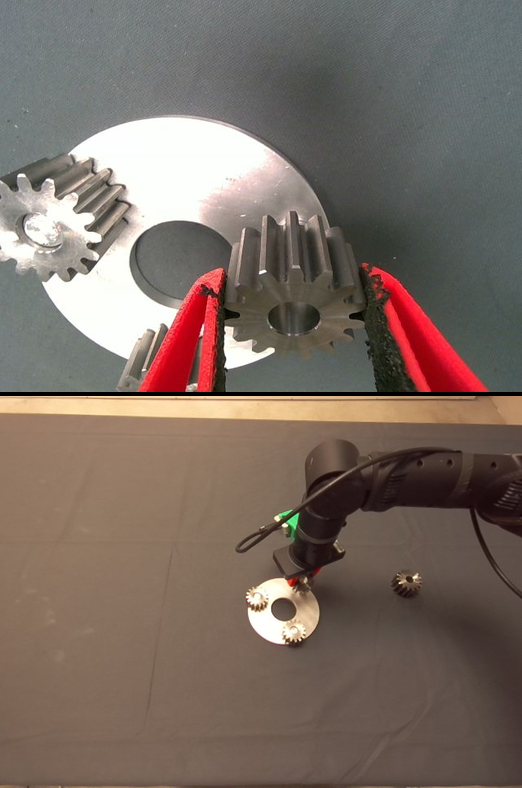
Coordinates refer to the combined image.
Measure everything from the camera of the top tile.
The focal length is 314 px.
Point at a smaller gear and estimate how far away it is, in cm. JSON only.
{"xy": [294, 298], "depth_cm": 8.4}
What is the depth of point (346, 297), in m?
0.08
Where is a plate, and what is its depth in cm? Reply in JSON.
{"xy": [204, 179], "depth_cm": 12.9}
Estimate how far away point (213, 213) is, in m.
0.14
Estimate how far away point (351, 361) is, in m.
0.18
